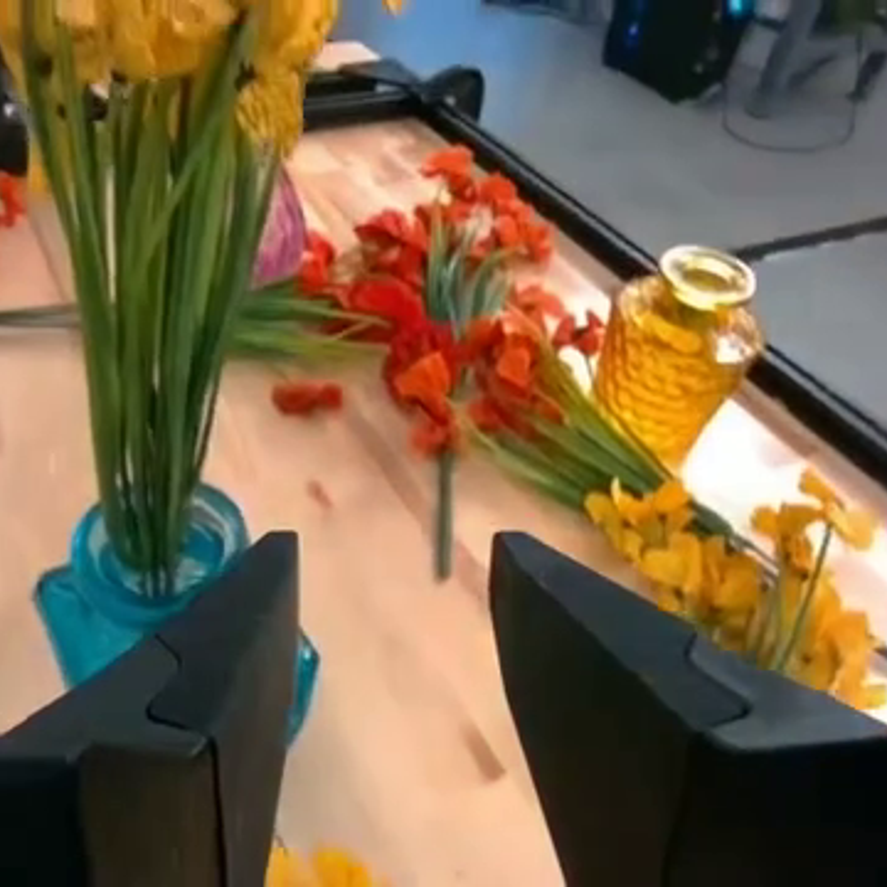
### Cutting a taut straight cable from the camera to each object, which object, the amber vase located at (683,341) or the blue vase located at (99,612), gets the longer cable?
[A] the blue vase
[B] the amber vase
[B]

### Adding atmospheric haze in post, where far objects fade toward gray, which of the amber vase located at (683,341) or the blue vase located at (99,612) would keep more of its original color?
[A] the amber vase
[B] the blue vase
[B]

### If the arms must not cross, with one working from the image's left and the other from its right, which object goes to the left arm, the amber vase located at (683,341) or the blue vase located at (99,612)?
[A] the amber vase
[B] the blue vase
[B]

### Which side of the photo, bottom or top, should a crop start from so that the blue vase located at (99,612) disappears before the amber vase located at (683,341)?
[A] top
[B] bottom
[B]

### Which side of the amber vase located at (683,341) would I tap, right or left as seen in the image, to move it farther from the blue vase located at (99,612)?
[A] right
[B] left
[B]

